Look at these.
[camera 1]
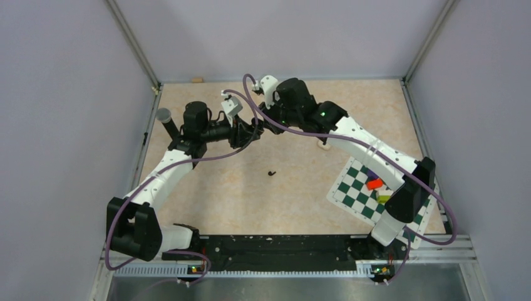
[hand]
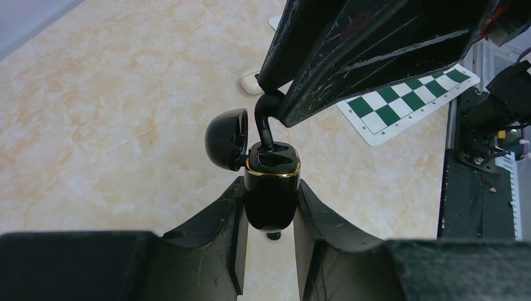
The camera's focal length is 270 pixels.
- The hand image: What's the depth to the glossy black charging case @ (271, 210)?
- 4.1 inches
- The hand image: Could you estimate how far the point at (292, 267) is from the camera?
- 13.5 inches
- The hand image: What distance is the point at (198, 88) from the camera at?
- 17.5 inches
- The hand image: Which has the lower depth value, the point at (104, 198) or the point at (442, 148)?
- The point at (104, 198)
